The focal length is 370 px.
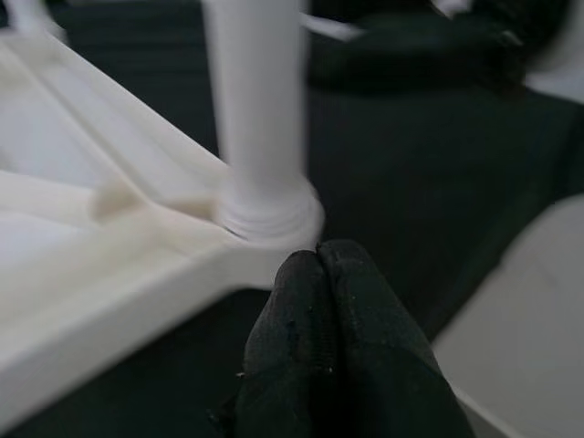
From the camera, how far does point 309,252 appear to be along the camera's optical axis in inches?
3.61

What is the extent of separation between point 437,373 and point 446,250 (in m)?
0.18

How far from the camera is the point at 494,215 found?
25.4 centimetres

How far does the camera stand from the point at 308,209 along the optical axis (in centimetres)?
18.2

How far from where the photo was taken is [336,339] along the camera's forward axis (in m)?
0.06

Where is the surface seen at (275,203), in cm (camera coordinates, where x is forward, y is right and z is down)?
(17.4, -0.9, -0.7)

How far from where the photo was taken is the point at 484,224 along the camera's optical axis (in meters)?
0.25

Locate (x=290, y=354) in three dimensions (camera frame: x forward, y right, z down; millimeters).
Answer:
(60, -1, 22)

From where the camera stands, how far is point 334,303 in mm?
72

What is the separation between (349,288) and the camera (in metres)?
0.07

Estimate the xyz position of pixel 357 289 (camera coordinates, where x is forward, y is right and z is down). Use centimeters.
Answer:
(7.1, 1.2, 1.4)

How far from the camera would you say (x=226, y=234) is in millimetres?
180

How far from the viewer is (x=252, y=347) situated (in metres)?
0.07
